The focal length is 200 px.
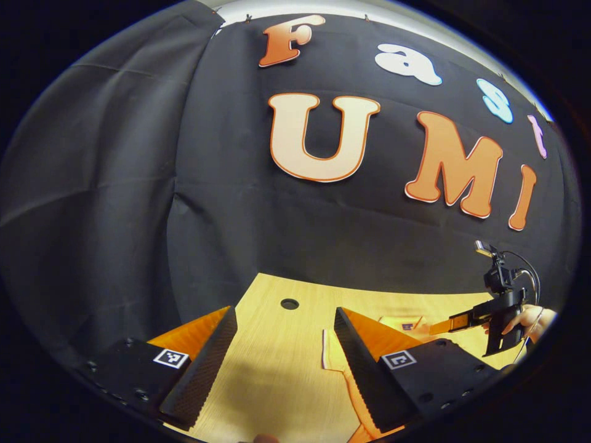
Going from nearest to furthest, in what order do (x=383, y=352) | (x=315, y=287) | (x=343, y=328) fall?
(x=383, y=352), (x=343, y=328), (x=315, y=287)

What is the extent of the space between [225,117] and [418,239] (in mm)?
771

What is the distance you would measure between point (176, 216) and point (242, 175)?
0.871 feet

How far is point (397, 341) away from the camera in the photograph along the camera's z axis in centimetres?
8.4

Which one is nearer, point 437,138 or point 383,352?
point 383,352

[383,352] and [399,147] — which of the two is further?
[399,147]

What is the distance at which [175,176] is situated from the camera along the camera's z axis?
53.3 centimetres

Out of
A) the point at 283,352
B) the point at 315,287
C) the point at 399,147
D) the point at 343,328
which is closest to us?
the point at 343,328

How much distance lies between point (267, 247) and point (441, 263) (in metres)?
0.65

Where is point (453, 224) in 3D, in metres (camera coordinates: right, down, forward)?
(0.536, 0.008, 0.509)

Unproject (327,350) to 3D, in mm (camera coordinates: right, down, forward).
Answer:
(82, 349, 373)

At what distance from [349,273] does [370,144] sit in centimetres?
48.2

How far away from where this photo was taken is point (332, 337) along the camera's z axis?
1.368 feet

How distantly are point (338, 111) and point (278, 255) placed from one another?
1.865 ft

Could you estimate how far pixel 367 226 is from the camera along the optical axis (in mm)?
585

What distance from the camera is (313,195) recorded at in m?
0.59

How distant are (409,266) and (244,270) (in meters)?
0.59

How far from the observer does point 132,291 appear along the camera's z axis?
40.7 cm

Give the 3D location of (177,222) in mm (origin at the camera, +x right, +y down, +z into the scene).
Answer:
(-385, 1, 563)

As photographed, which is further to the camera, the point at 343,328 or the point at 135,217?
the point at 135,217

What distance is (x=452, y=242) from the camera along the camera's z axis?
1.730 feet

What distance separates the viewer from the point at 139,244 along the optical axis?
1.444 feet

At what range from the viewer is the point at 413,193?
0.52 meters
